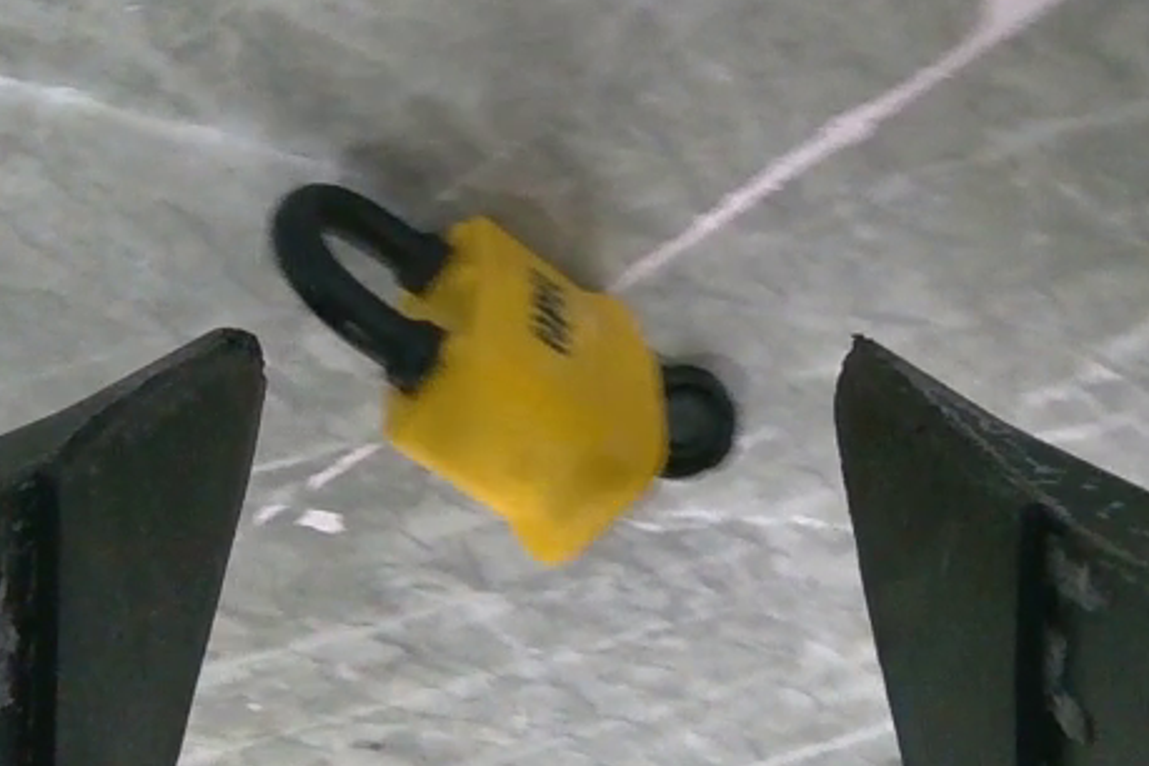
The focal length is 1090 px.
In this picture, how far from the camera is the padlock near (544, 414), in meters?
0.152m, roughly.
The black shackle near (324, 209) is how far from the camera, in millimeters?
About 161mm from the camera.
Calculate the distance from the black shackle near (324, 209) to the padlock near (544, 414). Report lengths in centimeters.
Close to 4.5cm.
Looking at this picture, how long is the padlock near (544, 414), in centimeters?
About 6.7cm, I think.
